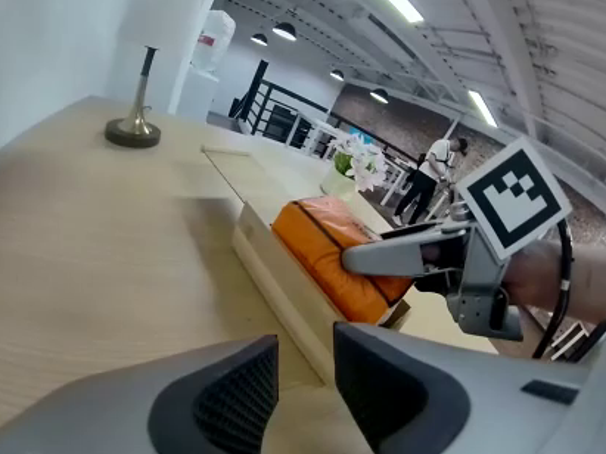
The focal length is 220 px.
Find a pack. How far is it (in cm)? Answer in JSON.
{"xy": [329, 243], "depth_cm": 21.6}
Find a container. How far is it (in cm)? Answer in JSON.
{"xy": [272, 271], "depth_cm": 25.1}
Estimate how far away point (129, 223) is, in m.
0.26
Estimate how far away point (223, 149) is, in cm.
39.9
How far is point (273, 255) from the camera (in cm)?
24.9
